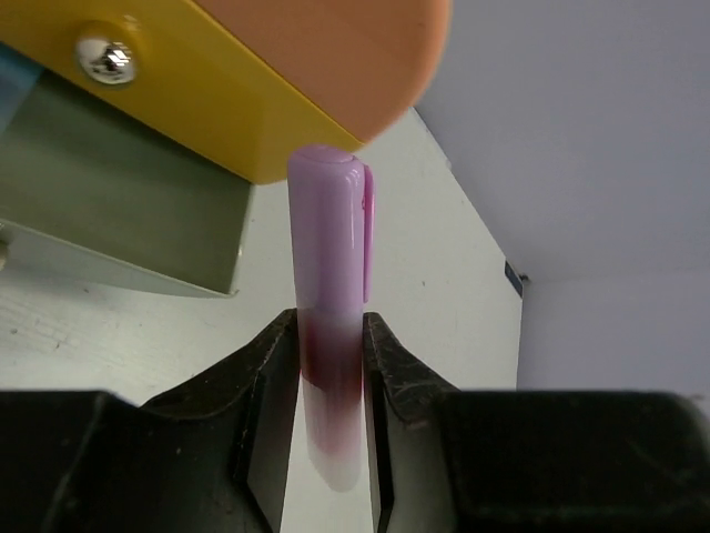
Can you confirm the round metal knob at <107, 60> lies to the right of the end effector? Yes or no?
no
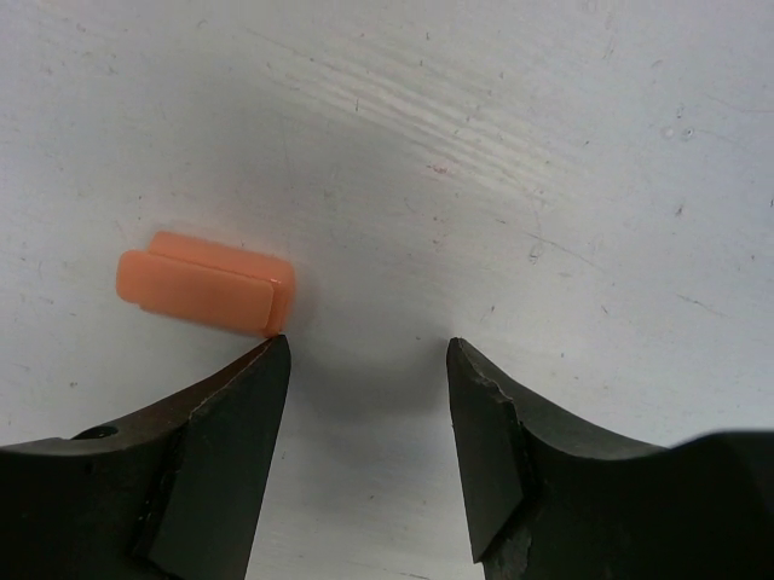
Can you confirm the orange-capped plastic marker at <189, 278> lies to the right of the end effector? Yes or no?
no
